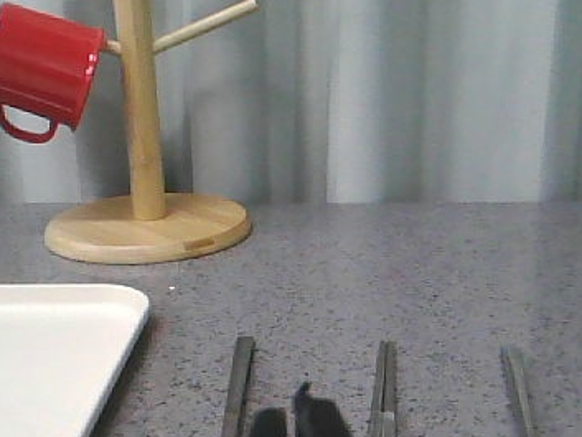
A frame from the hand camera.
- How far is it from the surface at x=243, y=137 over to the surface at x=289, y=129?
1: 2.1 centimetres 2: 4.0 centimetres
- 2
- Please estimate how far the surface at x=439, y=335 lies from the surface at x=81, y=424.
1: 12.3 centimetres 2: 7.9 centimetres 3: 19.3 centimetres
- 3
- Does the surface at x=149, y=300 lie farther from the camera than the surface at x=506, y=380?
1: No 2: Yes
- 2
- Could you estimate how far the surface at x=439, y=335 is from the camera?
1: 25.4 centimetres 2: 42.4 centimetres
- 2
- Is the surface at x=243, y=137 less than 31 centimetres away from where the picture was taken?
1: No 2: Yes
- 1
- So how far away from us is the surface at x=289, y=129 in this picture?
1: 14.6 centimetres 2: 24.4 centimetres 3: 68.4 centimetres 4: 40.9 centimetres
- 3
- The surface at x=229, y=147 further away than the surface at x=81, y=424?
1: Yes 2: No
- 1
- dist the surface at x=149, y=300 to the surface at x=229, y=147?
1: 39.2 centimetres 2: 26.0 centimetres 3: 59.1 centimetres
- 2
